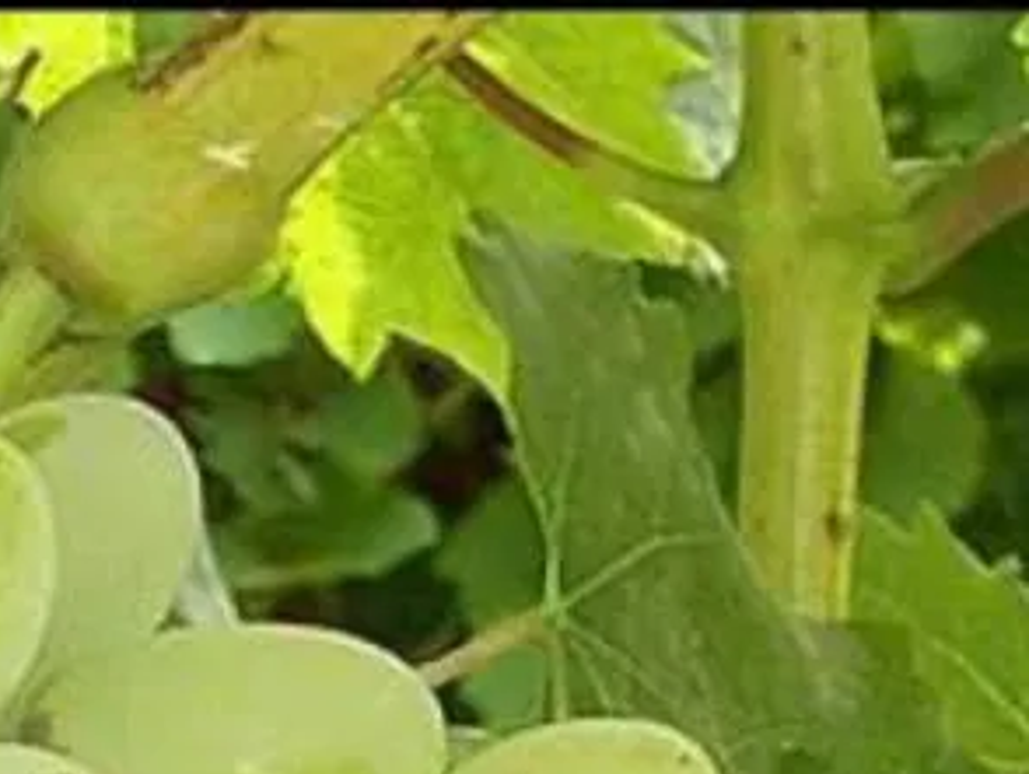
Please compute the straight-line distance between the thin twig at pixel (593, 159) and the green leaf at pixel (425, 225). Answer in millimetres. Number only. -> 149
Between the thin twig at pixel (593, 159) and the green leaf at pixel (425, 225), which is further from where the shot was taken? -> green leaf
